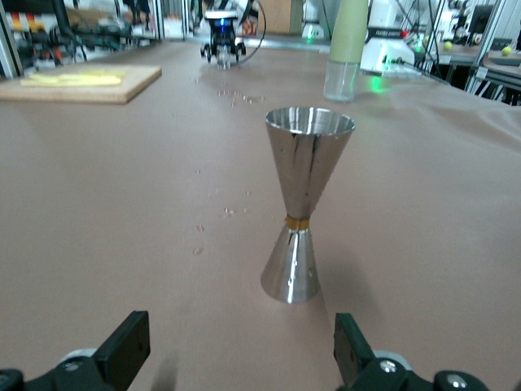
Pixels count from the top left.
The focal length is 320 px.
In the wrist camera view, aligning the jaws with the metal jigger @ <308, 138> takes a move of 31 millimetres to the right and 92 millimetres up.
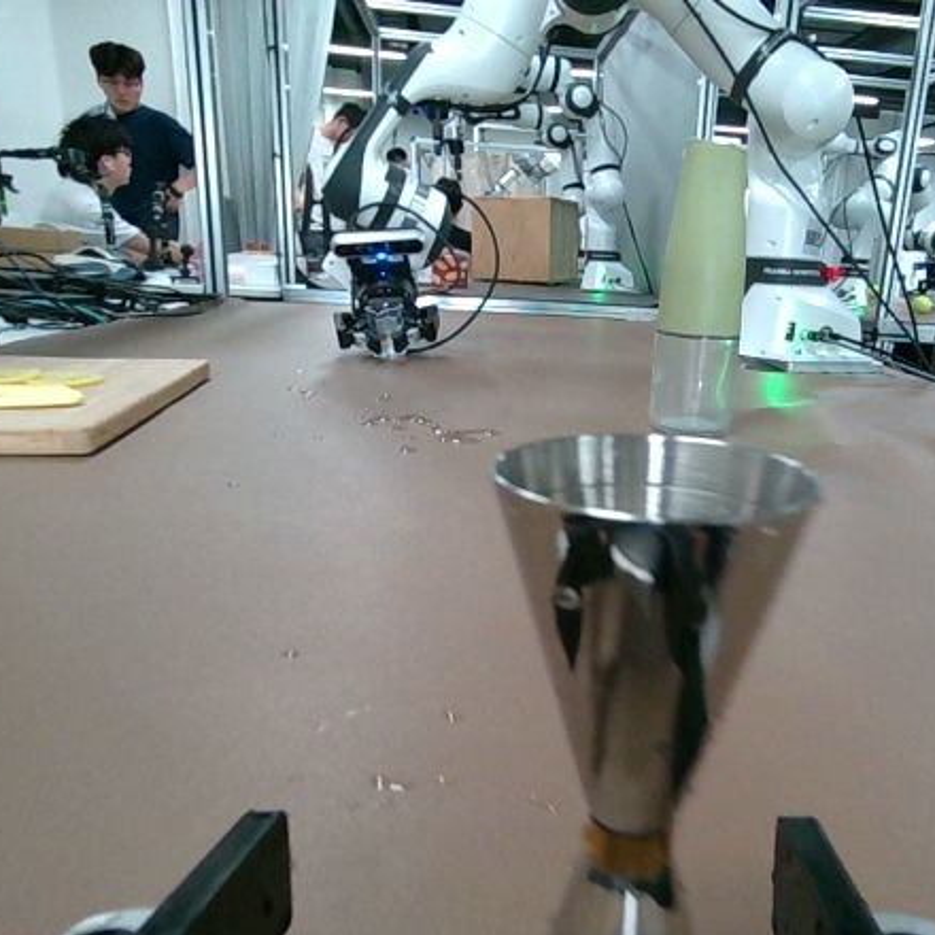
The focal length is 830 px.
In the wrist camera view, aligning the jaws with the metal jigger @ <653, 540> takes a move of 18 millimetres to the right and 65 millimetres up.
